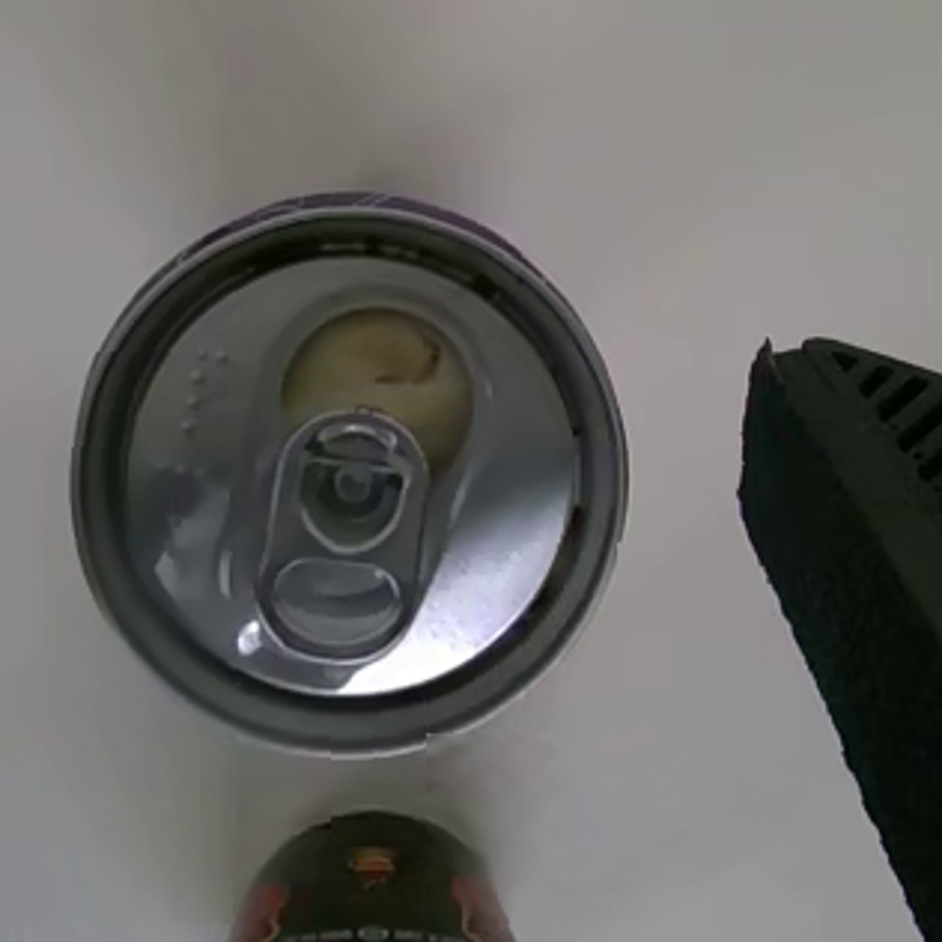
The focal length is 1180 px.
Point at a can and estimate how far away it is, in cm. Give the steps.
Position in the image: (350, 436)
Endpoints: (153, 278), (543, 668)
Apparent span = √((543 − 153)² + (668 − 278)²) = 552 px
True span ≈ 5.5 cm
Depth = focal length × true span ÷ apparent span = 1180 × 5.5 ÷ 552 = 11.8 cm
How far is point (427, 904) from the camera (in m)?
0.22
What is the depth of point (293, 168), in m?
0.26
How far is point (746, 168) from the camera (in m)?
0.27
